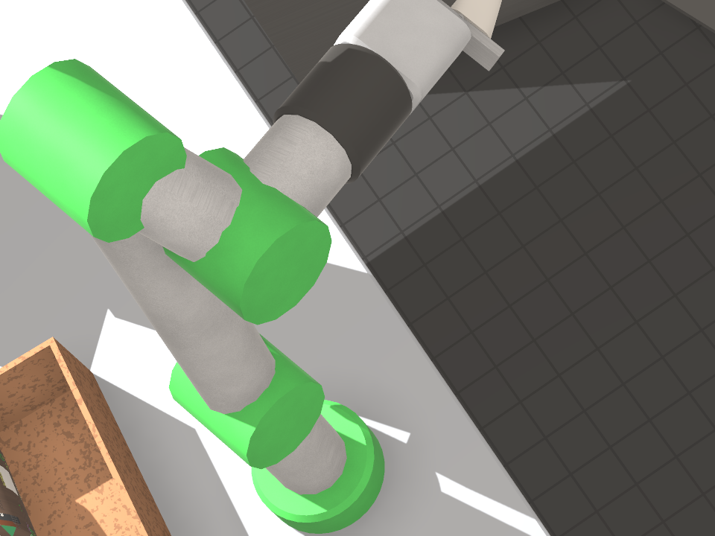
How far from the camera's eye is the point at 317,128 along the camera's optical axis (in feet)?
4.364

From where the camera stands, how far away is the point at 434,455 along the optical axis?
66.15 inches

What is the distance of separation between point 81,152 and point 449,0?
147.9cm

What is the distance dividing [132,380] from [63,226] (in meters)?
0.143

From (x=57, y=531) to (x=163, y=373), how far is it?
0.446 ft

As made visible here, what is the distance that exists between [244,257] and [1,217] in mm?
613

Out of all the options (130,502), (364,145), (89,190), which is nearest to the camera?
(89,190)

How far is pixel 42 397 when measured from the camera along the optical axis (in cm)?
176.7

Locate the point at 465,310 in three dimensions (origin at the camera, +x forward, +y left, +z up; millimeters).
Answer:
(2626, -117, -46)

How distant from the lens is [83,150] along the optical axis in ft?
4.040

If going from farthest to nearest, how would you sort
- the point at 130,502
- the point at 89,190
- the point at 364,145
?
the point at 130,502
the point at 364,145
the point at 89,190

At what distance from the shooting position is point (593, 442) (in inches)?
99.53

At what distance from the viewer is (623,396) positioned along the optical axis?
253.8 centimetres

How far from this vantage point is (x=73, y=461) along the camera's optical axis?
5.753 ft

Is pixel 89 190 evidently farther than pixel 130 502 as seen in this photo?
No

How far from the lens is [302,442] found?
1585 mm

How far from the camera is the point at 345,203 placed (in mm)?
2717

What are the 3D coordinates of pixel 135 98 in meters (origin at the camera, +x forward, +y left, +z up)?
(1.861, 0.170, 0.129)

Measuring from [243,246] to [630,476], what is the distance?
1.289 metres

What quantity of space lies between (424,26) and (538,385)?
1.229m

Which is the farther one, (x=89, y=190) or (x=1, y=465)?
(x=1, y=465)

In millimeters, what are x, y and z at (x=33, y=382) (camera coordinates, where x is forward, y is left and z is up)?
(1743, 232, -82)
